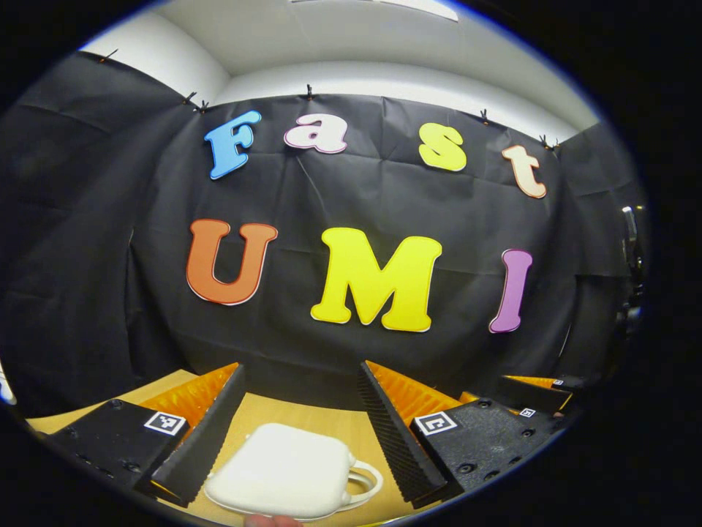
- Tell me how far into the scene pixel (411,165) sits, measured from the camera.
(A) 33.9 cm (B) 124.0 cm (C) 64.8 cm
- (C) 64.8 cm
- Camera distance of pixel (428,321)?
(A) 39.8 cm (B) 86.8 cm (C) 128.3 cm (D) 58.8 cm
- (D) 58.8 cm
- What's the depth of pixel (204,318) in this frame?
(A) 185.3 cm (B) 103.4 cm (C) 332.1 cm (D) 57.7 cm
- (D) 57.7 cm
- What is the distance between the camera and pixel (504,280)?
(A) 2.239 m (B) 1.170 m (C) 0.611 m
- (C) 0.611 m
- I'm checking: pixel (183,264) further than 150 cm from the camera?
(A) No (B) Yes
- (A) No
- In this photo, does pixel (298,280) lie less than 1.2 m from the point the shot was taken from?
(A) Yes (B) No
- (A) Yes
